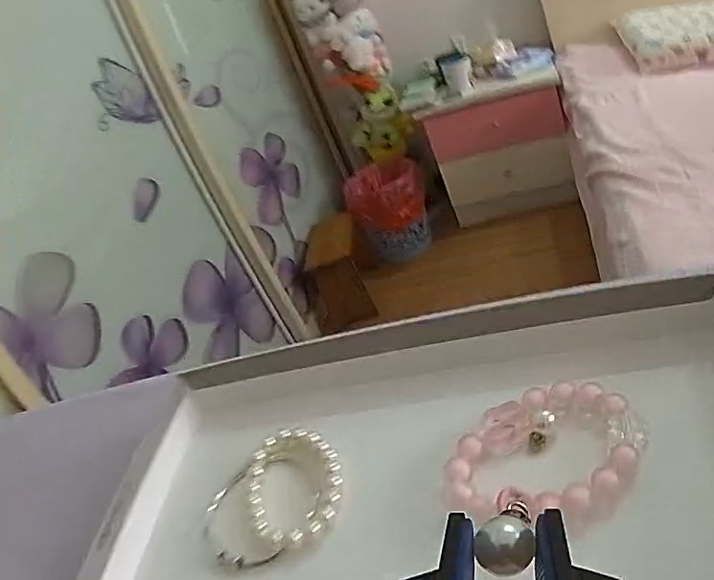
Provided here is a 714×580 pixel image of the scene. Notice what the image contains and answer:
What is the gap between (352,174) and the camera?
235.6 cm

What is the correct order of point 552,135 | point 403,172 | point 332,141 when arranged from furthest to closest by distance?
point 332,141, point 403,172, point 552,135

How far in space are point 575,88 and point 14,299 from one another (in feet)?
4.757

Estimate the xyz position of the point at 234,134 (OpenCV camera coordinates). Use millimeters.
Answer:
(-366, -447, 1647)

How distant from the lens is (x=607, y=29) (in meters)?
1.743

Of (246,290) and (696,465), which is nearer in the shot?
(696,465)

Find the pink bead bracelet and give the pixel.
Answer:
(583, 487)

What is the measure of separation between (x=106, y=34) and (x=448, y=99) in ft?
3.454

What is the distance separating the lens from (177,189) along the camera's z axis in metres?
1.407

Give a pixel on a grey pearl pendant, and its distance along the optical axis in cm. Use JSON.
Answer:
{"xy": [503, 545], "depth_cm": 10.7}

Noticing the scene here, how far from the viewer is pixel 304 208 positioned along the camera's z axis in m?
1.956

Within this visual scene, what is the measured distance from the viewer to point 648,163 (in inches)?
40.60

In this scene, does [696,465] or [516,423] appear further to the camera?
[516,423]

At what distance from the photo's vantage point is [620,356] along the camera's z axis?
262mm

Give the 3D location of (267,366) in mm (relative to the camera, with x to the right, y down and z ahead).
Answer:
(-54, 44, 348)

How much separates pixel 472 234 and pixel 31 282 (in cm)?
139.6

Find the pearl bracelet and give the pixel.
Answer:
(285, 492)

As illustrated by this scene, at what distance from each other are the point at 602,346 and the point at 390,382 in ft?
0.374

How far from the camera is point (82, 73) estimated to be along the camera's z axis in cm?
115.8

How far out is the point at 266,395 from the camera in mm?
350
